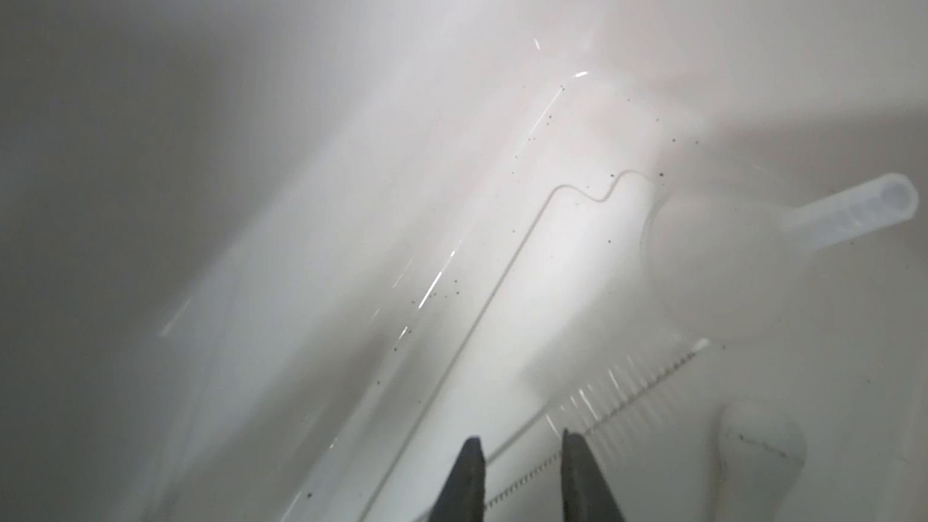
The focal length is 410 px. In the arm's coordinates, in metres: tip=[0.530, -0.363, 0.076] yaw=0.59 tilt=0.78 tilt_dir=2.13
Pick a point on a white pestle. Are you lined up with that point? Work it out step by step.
White pestle: at (756, 450)
Spot straight below the gripper: (512, 428)
Gap right in the picture: about 0.089 m
Gap up in the picture: about -0.008 m
Picture right, in the arm's axes = (cos(yaw), sin(yaw)) = (cos(0.59), sin(0.59)) = (0.831, 0.556)
Picture up, in the arm's axes = (-sin(yaw), cos(yaw)) = (-0.556, 0.831)
Move = gap right * picture right + gap up * picture up = 0.089 * (0.831, 0.556) + (-0.008) * (-0.556, 0.831) = (0.078, 0.043) m
Goal = tip + move = (0.530, -0.363) + (0.078, 0.043) = (0.608, -0.320) m
Length of the move = sqrt(0.078^2 + 0.043^2) = 0.089 m
Lined up (within 0.02 m)? 0.089 >= 0.02, so no
